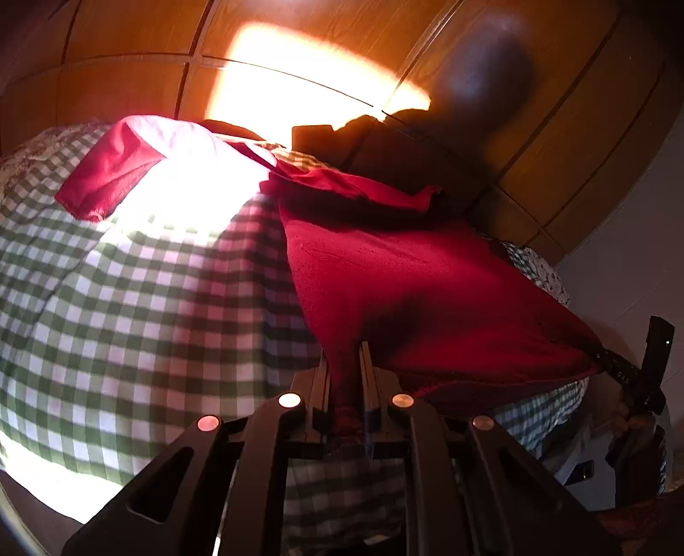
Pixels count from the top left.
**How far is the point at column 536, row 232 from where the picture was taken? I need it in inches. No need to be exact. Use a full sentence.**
The range from the camera to the point at column 536, row 232 is 28 inches.

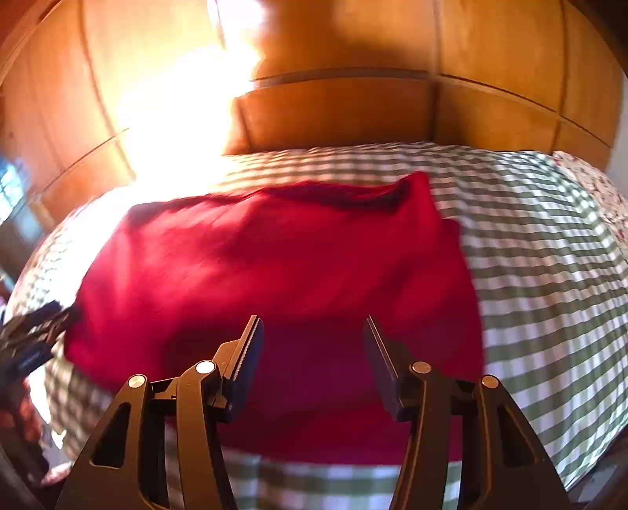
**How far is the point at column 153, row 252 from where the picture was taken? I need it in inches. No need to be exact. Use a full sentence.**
The range from the camera to the point at column 153, row 252 is 9 inches.

